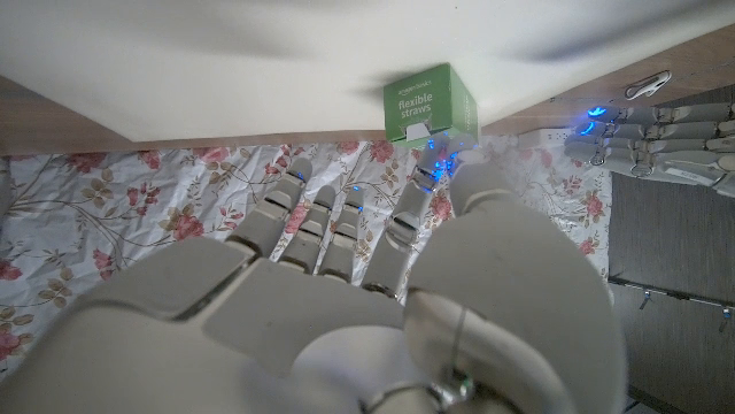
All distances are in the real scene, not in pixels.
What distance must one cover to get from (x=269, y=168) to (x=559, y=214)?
894mm

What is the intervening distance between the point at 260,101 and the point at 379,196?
381 mm

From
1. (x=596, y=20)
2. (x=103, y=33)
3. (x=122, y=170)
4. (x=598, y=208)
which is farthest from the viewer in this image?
(x=598, y=208)

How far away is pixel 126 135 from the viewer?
0.333 m

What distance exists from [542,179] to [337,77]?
827mm

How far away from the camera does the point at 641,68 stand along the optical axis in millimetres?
326

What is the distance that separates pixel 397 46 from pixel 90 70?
9.67 inches

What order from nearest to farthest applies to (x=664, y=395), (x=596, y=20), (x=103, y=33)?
(x=103, y=33)
(x=596, y=20)
(x=664, y=395)

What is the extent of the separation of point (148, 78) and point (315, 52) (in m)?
0.147

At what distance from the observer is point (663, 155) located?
22.6 centimetres

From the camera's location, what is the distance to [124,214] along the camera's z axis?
0.487 meters

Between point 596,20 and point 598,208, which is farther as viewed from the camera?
point 598,208

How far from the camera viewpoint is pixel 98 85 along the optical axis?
0.221 meters

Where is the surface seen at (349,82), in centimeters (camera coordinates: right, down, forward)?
(-2.4, -13.3, 27.6)

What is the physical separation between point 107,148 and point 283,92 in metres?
0.394

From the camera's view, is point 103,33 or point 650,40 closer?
point 103,33

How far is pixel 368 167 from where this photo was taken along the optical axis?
0.640m

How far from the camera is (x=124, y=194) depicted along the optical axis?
1.598ft

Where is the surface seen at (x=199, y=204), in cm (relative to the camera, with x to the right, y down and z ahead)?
(-35.3, -2.3, 52.6)

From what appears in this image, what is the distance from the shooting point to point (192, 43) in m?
0.186

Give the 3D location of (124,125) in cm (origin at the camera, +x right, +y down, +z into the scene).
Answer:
(-29.3, -9.9, 30.5)

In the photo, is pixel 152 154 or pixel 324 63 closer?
pixel 324 63

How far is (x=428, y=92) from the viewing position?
271mm
